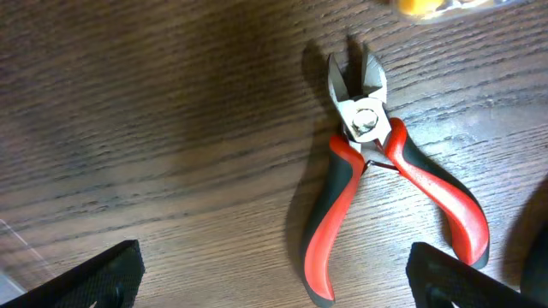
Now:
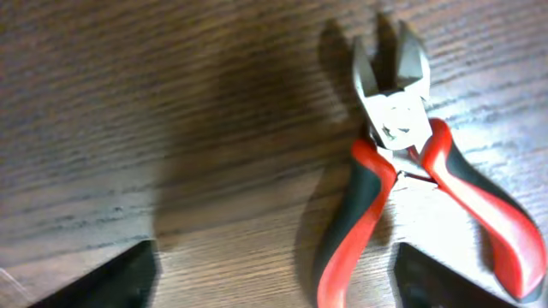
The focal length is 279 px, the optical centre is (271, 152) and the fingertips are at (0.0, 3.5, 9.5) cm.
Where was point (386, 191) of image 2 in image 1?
[357, 177]
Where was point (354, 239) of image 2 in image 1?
[332, 216]
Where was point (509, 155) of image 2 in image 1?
[457, 147]
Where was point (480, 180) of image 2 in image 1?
[434, 167]
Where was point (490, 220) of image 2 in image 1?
[441, 200]
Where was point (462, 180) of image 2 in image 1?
[417, 167]
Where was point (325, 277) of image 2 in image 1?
[310, 250]
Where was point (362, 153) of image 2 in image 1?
[338, 146]
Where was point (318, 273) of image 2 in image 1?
[304, 247]
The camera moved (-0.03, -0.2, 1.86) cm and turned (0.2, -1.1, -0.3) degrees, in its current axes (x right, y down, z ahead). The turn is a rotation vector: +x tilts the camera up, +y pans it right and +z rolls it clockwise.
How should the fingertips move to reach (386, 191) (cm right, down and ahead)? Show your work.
Same point in image 1: (357, 177)
Lens distortion: small
With the camera's turn undone = (357, 177) rotated by (-0.2, 1.1, 0.3) degrees = (363, 179)
Disparity in x = 363 - 386 = -23 px
Pixels from centre = 363 - 271 = 92 px
Depth = (focal length · move right - pixels from centre · move ahead) / disparity = (279 · (-0.03) - 92 · 1.86) / (-23) = (-8.37 - 171.12) / (-23) = -179.49 / (-23) = 7.8 cm
Right of the camera = (x - centre x) · depth / focal length = (386 - 271) · 7.8 / 279 = 3.2 cm
Down from the camera = (y - centre y) · depth / focal length = (191 - 152) · 7.8 / 279 = 1.1 cm
From the fingertips = (right, down, depth) - fingertips = (3.2, 1.1, 7.8) - (0.0, 3.5, 9.5) = (3.2, -2.4, -1.7) cm
Between the fingers? no
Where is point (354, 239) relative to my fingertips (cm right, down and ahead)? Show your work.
Same point in image 1: (332, 216)
Lens distortion: small
With the camera's turn undone = (332, 216) rotated by (-0.2, 1.1, 0.3) degrees = (337, 218)
Disparity in y = 218 - 239 = -21 px
Pixels from centre = 218 - 152 = 66 px
Depth = (focal length · move down - pixels from centre · move ahead) / disparity = (279 · (-0.2) - 66 · 1.86) / (-21) = (-55.8 - 122.76) / (-21) = -178.56 / (-21) = 8.5 cm
Right of the camera = (x - centre x) · depth / focal length = (354 - 271) · 8.5 / 279 = 2.5 cm
Down from the camera = (y - centre y) · depth / focal length = (239 - 152) · 8.5 / 279 = 2.7 cm
From the fingertips = (right, down, depth) - fingertips = (2.5, 2.7, 8.5) - (0.0, 3.5, 9.5) = (2.5, -0.8, -1.0) cm
Between the fingers? maybe
